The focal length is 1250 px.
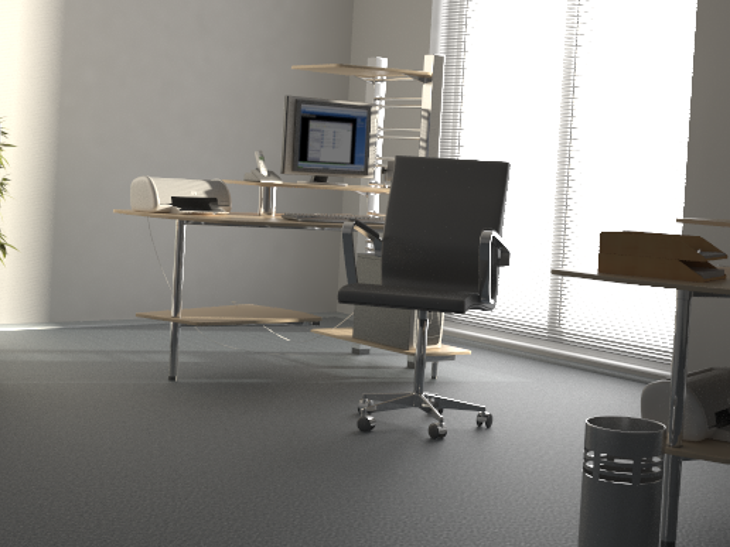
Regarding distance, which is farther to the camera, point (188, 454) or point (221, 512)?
point (188, 454)

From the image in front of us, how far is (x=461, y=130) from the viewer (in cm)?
754

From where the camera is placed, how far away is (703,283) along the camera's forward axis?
10.9 ft

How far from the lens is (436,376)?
600 cm

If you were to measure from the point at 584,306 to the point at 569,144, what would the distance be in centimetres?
91

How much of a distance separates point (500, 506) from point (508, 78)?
154 inches

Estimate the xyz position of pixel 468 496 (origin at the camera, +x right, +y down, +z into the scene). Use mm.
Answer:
(321, 684, 3872)

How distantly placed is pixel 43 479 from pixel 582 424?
2.19m

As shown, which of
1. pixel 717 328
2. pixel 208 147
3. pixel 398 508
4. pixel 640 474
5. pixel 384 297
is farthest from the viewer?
pixel 208 147

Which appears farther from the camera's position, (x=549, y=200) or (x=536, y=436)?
(x=549, y=200)

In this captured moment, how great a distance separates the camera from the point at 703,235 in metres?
5.88

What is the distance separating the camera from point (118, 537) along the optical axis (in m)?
3.33

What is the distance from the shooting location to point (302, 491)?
3860mm

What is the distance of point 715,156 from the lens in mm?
5817

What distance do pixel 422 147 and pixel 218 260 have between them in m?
1.97

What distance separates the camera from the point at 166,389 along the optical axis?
542cm

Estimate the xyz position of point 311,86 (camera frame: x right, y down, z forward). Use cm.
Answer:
(-33, -119, 798)

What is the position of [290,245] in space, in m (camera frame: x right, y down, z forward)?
(-0.47, -0.18, 8.00)

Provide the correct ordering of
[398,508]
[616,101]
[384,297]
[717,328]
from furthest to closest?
[616,101]
[717,328]
[384,297]
[398,508]

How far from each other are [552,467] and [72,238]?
3.72 meters

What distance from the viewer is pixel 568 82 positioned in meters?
6.68

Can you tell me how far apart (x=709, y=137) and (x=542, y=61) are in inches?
56.0

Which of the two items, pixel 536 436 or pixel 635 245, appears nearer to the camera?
pixel 635 245
